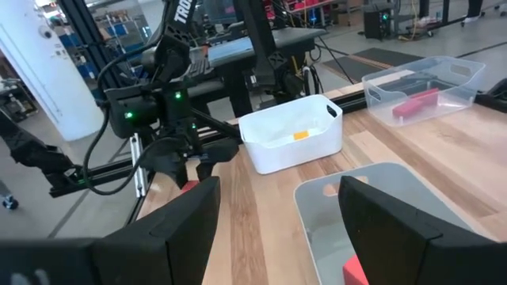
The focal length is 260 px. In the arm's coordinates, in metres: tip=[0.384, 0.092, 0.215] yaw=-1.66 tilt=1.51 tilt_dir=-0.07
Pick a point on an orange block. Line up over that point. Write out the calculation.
Orange block: pixel (351, 267)
Spot straight below the gripper: below the picture
Error right in the picture ≈ 0.035 m
Error up in the picture ≈ 0.094 m
Picture right, in the arm's axes = (cos(yaw), sin(yaw)) = (cos(-1.66), sin(-1.66)) = (-0.089, -0.996)
Picture up, in the arm's axes = (-sin(yaw), cos(yaw)) = (0.996, -0.089)
Move = error right × picture right + error up × picture up = 0.035 × (-0.089, -0.996) + 0.094 × (0.996, -0.089) = (0.091, -0.043) m
Target = tip + move = (0.384, 0.092) + (0.091, -0.043) = (0.475, 0.049) m
Length of the move = √(0.091² + (-0.043)²) = 0.101 m
Lined up to begin with (within 0.02 m)? 0.101 ≥ 0.02, so no
